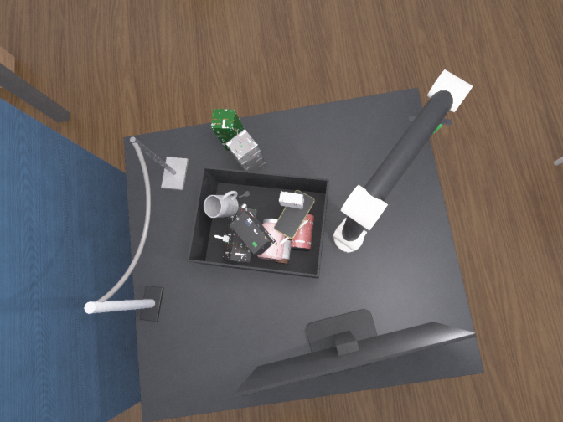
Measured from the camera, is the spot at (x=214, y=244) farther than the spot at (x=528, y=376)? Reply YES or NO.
NO
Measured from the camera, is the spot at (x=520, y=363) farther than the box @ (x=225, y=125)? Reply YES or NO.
YES
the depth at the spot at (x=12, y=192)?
3.8 feet
